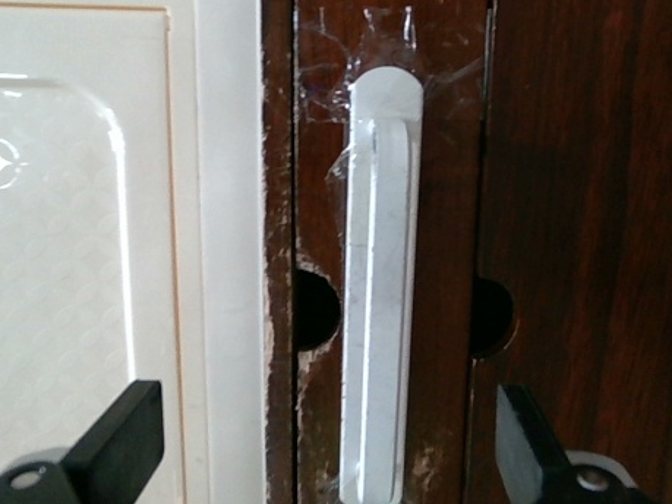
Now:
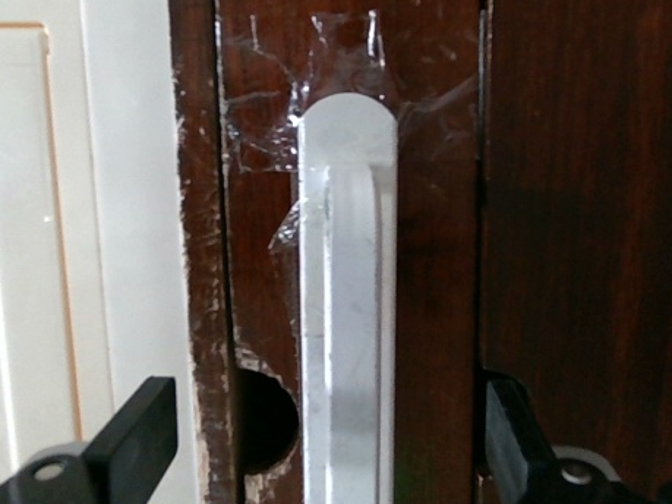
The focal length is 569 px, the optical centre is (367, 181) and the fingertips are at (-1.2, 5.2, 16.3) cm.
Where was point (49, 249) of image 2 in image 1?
[162, 176]
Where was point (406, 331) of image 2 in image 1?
[422, 247]
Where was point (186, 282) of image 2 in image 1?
[263, 202]
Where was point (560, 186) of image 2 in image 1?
[542, 142]
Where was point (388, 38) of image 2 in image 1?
[419, 27]
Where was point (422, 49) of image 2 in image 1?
[443, 36]
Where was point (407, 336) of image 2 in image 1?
[423, 251]
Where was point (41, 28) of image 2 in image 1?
[165, 11]
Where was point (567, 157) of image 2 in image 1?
[548, 120]
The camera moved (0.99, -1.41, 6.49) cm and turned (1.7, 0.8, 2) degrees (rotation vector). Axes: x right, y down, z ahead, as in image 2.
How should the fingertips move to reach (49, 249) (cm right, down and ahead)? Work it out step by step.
In image 1: (162, 176)
Lens distortion: small
Corrected for the turn = (162, 176) rotated by (-1.7, -0.8, -2) degrees = (153, 200)
Shift in x = 153 - 49 = 104 px
Pixels from centre = 153 - 367 = -214 px
Depth = (focal length * move right - pixels from centre * move ahead) / shift = (569 * 0.99 - (-214) * 6.49) / 104 = (563.31 - (-1388.86)) / 104 = 1952.17 / 104 = 18.8 cm
Right of the camera = (x - centre x) * depth / focal length = (49 - 367) * 18.8 / 569 = -10.5 cm
Down from the camera = (y - centre y) * depth / focal length = (249 - 181) * 18.8 / 569 = 2.2 cm
From the fingertips = (right, down, depth) - fingertips = (-10.5, 2.2, 18.8) - (-1.2, 5.2, 16.3) = (-9.3, -3.0, 2.5) cm
Between the fingers? no
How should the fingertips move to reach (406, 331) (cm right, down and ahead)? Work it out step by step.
In image 1: (422, 247)
Lens distortion: small
Corrected for the turn = (422, 247) rotated by (-1.7, -0.8, -2) degrees = (417, 262)
Shift in y = 262 - 331 = -69 px
Pixels from centre = 262 - 181 = 81 px
Depth = (focal length * move down - pixels from centre * move ahead) / shift = (569 * (-1.41) - 81 * 6.49) / (-69) = (-802.29 - 525.69) / (-69) = -1327.98 / (-69) = 19.2 cm
Right of the camera = (x - centre x) * depth / focal length = (406 - 367) * 19.2 / 569 = 1.3 cm
Down from the camera = (y - centre y) * depth / focal length = (331 - 181) * 19.2 / 569 = 5.1 cm
From the fingertips = (right, down, depth) - fingertips = (1.3, 5.1, 19.2) - (-1.2, 5.2, 16.3) = (2.5, -0.1, 2.9) cm
Between the fingers? no
